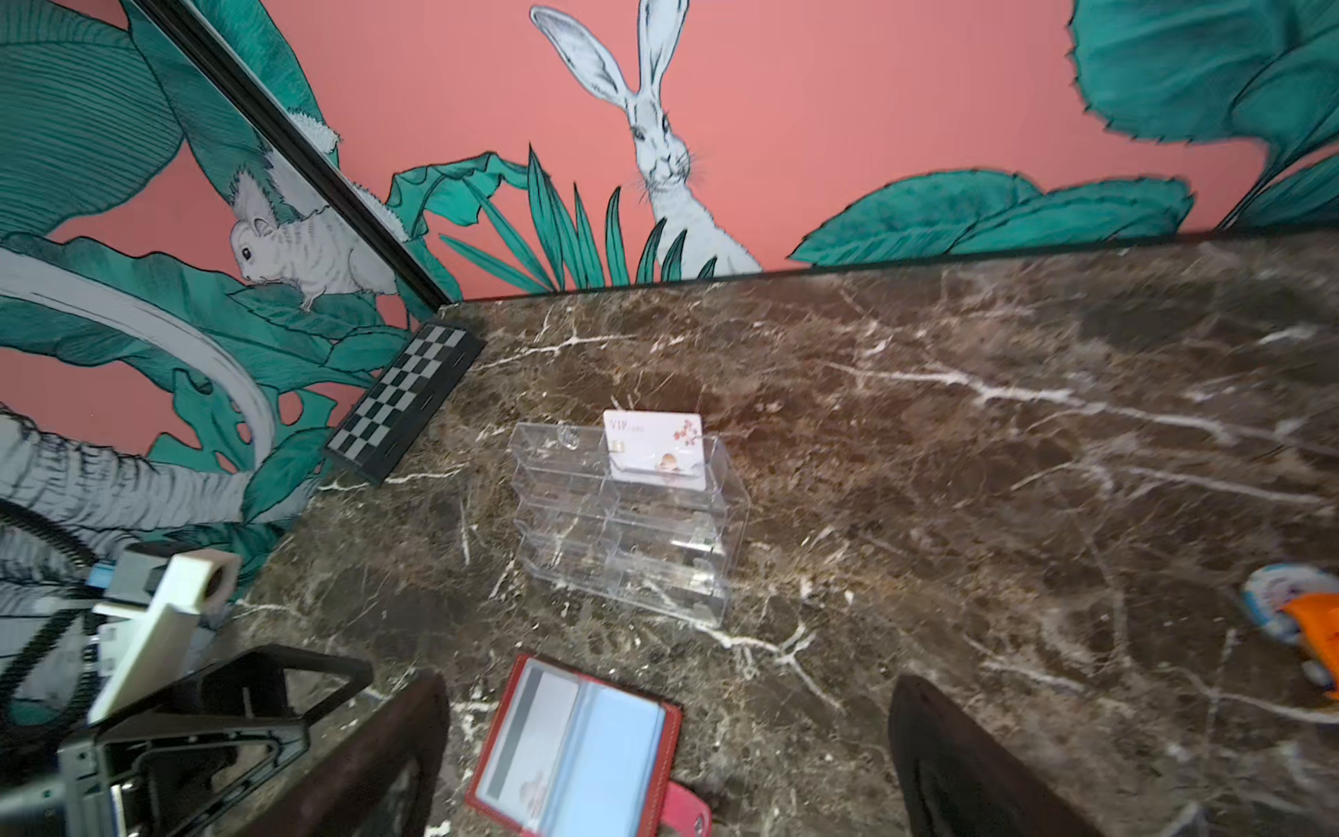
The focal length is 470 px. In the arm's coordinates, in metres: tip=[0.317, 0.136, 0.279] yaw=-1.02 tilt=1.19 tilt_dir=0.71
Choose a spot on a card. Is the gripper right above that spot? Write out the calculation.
Card: pixel (653, 443)
Going straight down, the gripper lands at: (821, 800)
Gap right in the image ~ -0.073 m
Gap up in the image ~ 0.202 m
Image right, in the arm's axes = (cos(yaw), sin(yaw)) = (cos(-1.02), sin(-1.02)) = (0.523, -0.852)
Image up, in the arm's axes = (-sin(yaw), cos(yaw)) = (0.852, 0.523)
Move = gap right * image right + gap up * image up = -0.073 * (0.523, -0.852) + 0.202 * (0.852, 0.523) = (0.134, 0.168) m
New position = tip + move = (0.317, 0.136) + (0.134, 0.168) = (0.451, 0.304) m
Length of the move = sqrt(0.134**2 + 0.168**2) = 0.215 m
Lined up (within 0.02 m)? 0.215 >= 0.02, so no
